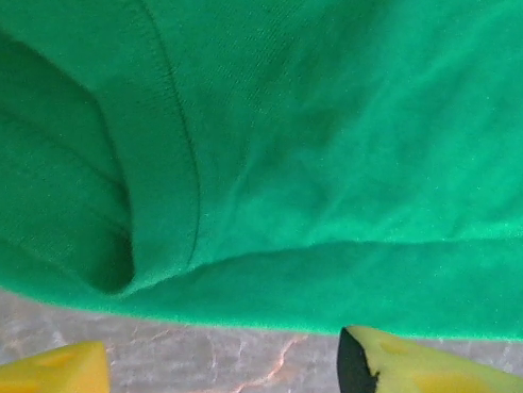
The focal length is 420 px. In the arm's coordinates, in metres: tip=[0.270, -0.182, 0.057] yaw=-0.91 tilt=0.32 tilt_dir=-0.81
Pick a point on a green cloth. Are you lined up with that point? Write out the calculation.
Green cloth: pixel (281, 134)
Where the gripper would land: (186, 271)
Error right in the image ≈ 0.030 m
Error up in the image ≈ 0.037 m
Image right, in the arm's axes = (cos(yaw), sin(yaw)) = (cos(-0.91), sin(-0.91)) = (0.614, -0.790)
Image up, in the arm's axes = (-sin(yaw), cos(yaw)) = (0.790, 0.614)
Move = error right · image right + error up · image up = 0.030 · (0.614, -0.790) + 0.037 · (0.790, 0.614) = (0.048, -0.001) m
New position = tip + move = (0.270, -0.182) + (0.048, -0.001) = (0.318, -0.183) m
Distance to move = √(0.048² + (-0.001)²) = 0.048 m
Lined up (within 0.02 m)? 0.048 ≥ 0.02, so no
